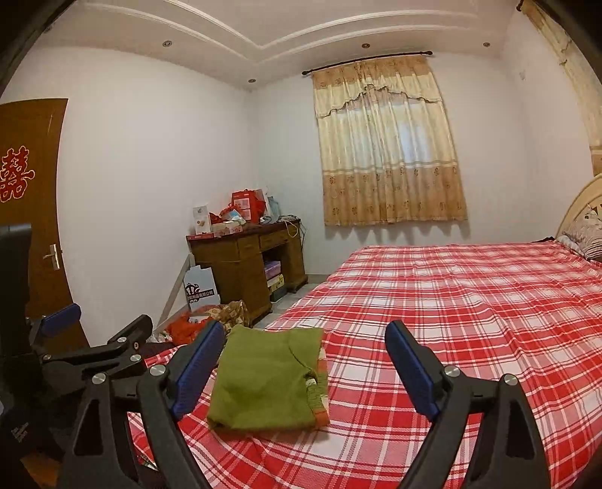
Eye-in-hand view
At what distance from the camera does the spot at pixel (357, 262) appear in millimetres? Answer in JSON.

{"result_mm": 1188}

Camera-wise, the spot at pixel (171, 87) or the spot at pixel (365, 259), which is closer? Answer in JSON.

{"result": "spot at pixel (365, 259)"}

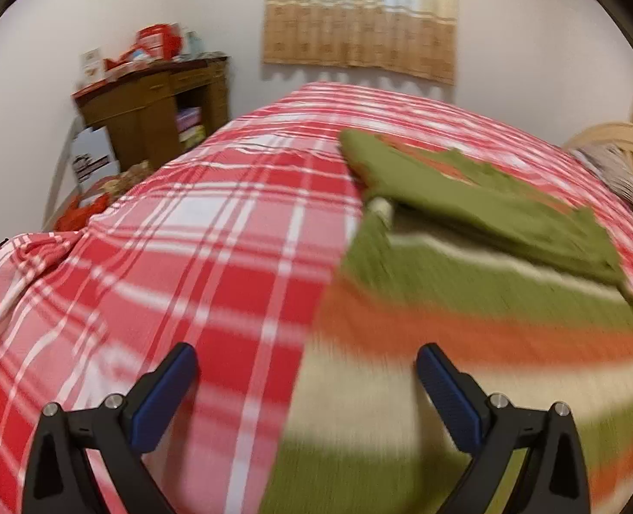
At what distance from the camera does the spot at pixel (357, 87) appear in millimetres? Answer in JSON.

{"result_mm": 1007}

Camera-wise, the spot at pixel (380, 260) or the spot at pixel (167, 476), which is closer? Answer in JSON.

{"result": "spot at pixel (167, 476)"}

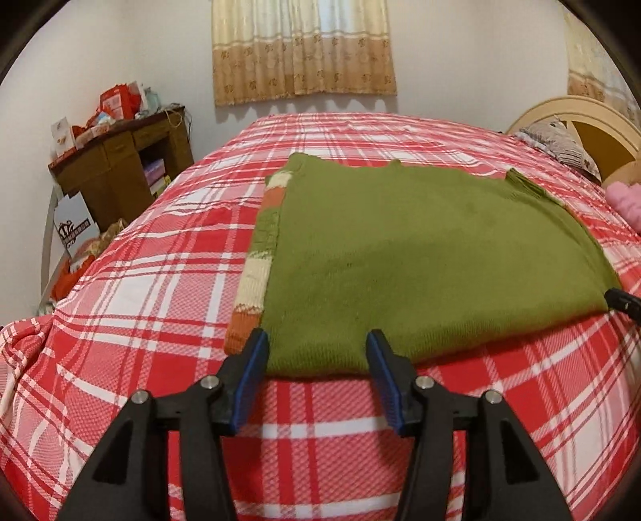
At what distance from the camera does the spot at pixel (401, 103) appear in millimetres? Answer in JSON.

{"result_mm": 1632}

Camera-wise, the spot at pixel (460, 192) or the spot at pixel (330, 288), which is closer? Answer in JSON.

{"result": "spot at pixel (330, 288)"}

